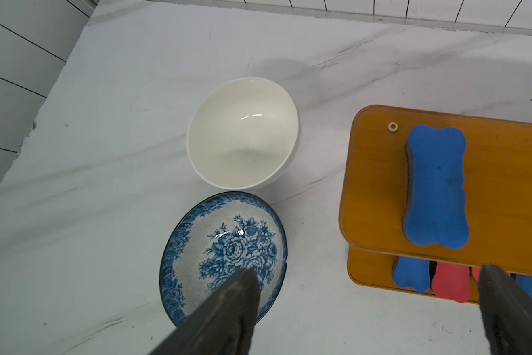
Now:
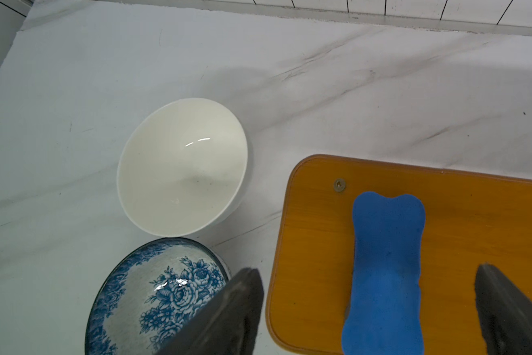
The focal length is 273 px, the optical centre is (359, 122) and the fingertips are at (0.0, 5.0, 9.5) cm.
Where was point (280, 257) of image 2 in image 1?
[348, 180]
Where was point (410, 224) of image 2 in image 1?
[455, 147]
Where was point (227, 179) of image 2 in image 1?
[272, 152]
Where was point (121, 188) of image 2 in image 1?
[190, 149]
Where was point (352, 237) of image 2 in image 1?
[409, 159]
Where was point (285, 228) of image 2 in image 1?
[351, 159]
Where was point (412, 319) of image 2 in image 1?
[459, 213]
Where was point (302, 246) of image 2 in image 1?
[366, 172]
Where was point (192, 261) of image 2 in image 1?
[243, 219]
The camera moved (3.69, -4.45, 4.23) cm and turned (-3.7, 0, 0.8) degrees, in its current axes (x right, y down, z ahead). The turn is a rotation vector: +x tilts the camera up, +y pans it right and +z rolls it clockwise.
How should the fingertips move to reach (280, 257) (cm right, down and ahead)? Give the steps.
Same point in image 1: (348, 180)
Lens distortion: small
With the camera's turn undone = (348, 180) rotated by (3.7, 0, -0.8) degrees = (349, 162)
Parallax in y = 162 - 257 = -95 px
Pixels from centre = 162 - 122 = 40 px
Depth = (focal length * move down - pixels from centre * move ahead) / parallax = (273 * (-4.45) - 40 * 4.23) / (-95) = (-1214.85 - 169.2) / (-95) = -1384.05 / (-95) = 14.6 cm
Right of the camera: about -4.2 cm
Down from the camera: about 6.7 cm
Offset = (right, down, depth) - fingertips = (-4.2, 6.7, 14.6) - (0.0, 5.0, 9.5) = (-4.2, 1.7, 5.1) cm
Between the fingers? no
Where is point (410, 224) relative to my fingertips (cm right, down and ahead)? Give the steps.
Same point in image 1: (455, 147)
Lens distortion: small
With the camera's turn undone = (455, 147) rotated by (3.7, 0, -0.8) degrees = (455, 128)
Parallax in y = 128 - 224 = -96 px
Pixels from centre = 128 - 122 = 6 px
Depth = (focal length * move down - pixels from centre * move ahead) / parallax = (273 * (-4.45) - 6 * 4.23) / (-96) = (-1214.85 - 25.38) / (-96) = -1240.23 / (-96) = 12.9 cm
Right of the camera: about 2.4 cm
Down from the camera: about 4.5 cm
Offset = (right, down, depth) - fingertips = (2.4, 4.5, 12.9) - (0.0, 5.0, 9.5) = (2.4, -0.5, 3.4) cm
Between the fingers? no
